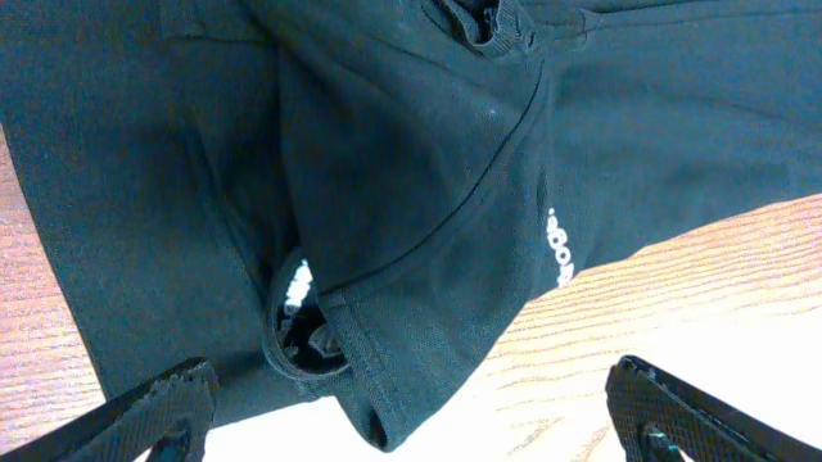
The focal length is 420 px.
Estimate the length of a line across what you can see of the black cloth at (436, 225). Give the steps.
True size ≈ 34.1 cm
Edge pixels: (36, 225), (701, 225)
Size in pixels = 701 − 36 = 665 px
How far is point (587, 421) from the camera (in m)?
0.232
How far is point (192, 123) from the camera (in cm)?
17.7
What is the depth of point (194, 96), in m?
0.177
